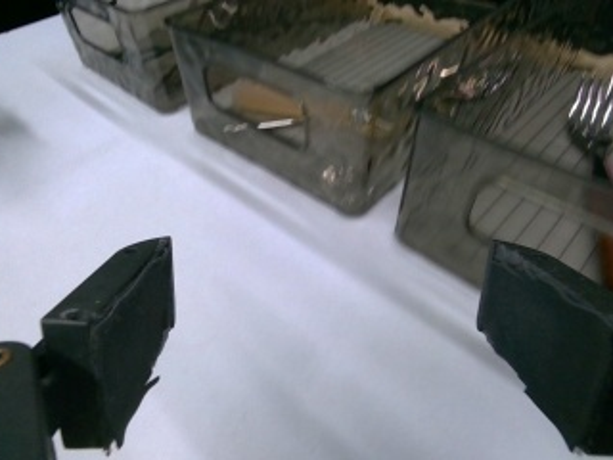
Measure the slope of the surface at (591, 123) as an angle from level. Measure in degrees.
4°
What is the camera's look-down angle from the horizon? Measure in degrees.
47°
